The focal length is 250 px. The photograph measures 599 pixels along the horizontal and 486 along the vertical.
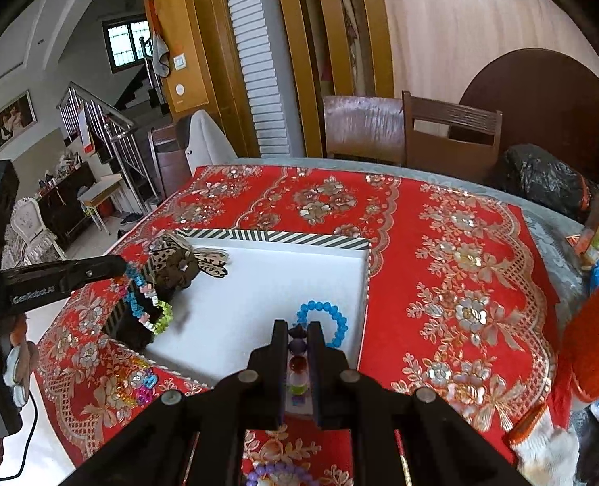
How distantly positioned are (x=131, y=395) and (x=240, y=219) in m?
0.358

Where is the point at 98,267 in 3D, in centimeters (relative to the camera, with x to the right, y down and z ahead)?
(-15.8, 1.5, 14.6)

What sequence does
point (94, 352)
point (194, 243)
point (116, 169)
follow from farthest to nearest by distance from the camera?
point (116, 169) → point (194, 243) → point (94, 352)

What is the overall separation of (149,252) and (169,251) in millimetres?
108

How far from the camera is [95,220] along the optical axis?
2.245 metres

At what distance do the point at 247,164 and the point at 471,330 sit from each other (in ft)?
2.225

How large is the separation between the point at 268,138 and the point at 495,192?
42.01 inches

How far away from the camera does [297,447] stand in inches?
6.54

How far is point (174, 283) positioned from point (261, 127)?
1084 mm

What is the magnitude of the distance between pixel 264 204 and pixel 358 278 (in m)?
0.264

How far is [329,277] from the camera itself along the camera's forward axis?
1.046 ft

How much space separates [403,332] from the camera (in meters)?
0.246

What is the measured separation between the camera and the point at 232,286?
328 mm

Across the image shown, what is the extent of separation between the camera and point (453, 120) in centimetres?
67.7

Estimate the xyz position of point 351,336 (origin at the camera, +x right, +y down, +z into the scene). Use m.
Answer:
(0.056, 0.100, 0.249)

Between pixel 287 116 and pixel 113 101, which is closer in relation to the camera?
pixel 287 116

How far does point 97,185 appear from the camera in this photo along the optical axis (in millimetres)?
2168

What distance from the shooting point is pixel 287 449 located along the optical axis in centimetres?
16.5

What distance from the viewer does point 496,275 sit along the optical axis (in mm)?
278

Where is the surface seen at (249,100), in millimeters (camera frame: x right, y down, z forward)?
(-248, -728, 1090)

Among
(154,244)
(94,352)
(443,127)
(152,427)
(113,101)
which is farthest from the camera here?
(113,101)

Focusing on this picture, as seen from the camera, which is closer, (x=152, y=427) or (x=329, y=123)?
(x=152, y=427)

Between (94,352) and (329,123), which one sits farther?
(329,123)
